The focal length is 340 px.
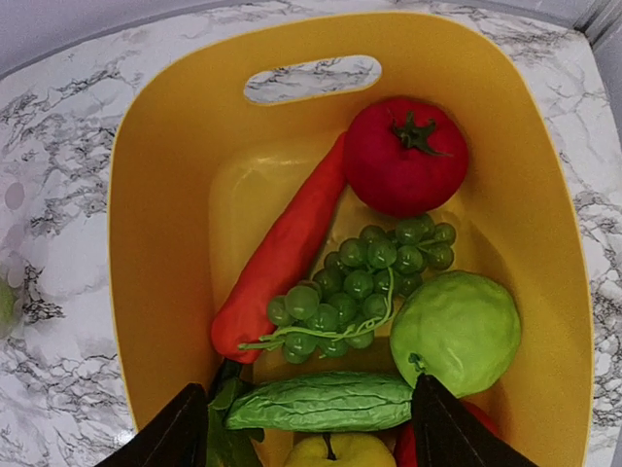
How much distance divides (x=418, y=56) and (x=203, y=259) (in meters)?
0.19

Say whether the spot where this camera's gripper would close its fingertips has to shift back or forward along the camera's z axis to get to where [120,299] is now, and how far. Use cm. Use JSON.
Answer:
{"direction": "forward", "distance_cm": 4.2}

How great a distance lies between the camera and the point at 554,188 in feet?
0.41

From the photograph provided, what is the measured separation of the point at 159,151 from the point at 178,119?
0.02 meters

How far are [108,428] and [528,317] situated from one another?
35.0 centimetres

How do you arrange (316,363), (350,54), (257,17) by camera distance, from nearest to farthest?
1. (350,54)
2. (316,363)
3. (257,17)

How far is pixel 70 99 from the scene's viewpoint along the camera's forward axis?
299 mm

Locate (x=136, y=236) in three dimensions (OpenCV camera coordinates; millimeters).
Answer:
(-84, 3, 155)

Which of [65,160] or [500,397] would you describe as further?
[65,160]

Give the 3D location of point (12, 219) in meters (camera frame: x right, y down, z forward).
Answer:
(-0.337, -0.014, 0.287)

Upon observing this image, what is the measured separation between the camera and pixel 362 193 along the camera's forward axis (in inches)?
7.94

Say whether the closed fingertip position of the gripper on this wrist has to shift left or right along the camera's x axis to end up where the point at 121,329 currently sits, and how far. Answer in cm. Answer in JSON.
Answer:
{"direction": "left", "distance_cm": 8.2}

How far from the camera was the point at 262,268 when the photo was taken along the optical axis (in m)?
0.21

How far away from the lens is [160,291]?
0.17 meters

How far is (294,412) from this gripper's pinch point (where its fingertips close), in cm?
11.1

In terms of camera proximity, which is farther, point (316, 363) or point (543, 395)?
point (316, 363)

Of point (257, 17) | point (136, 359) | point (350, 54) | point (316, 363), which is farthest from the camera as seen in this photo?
point (257, 17)

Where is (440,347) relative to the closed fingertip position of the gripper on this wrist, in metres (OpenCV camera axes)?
(0.068, 0.007, 0.059)

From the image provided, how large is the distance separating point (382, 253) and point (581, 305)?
11.8 cm

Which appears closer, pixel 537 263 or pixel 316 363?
pixel 537 263

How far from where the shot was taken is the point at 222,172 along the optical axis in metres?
0.25

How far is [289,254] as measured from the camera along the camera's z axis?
0.21 m

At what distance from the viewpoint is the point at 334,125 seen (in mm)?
233

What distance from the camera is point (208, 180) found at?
0.24 meters

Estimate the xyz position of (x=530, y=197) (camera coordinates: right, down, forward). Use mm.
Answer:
(119, -18, 147)

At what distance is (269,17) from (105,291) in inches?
11.81

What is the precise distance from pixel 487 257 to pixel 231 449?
0.694ft
